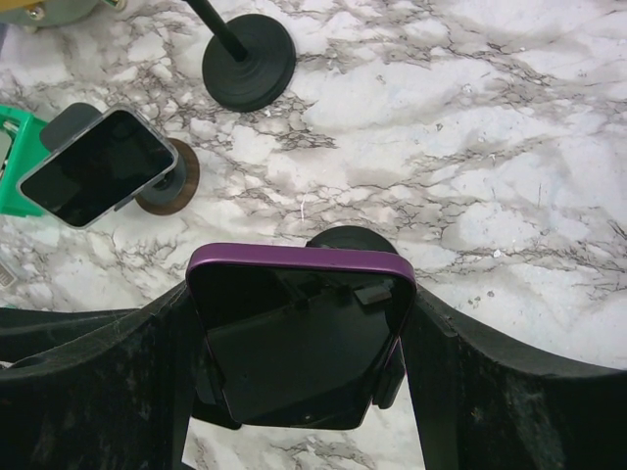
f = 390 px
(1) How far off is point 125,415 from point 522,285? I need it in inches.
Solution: 13.5
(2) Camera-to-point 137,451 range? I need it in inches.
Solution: 3.5
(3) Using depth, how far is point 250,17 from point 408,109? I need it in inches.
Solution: 8.2
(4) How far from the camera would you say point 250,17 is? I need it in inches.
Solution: 16.9
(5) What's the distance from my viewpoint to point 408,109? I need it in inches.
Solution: 15.2
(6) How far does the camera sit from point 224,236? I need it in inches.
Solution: 17.0
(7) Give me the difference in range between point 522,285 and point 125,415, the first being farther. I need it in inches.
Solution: 10.1
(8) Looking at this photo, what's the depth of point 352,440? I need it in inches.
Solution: 14.6
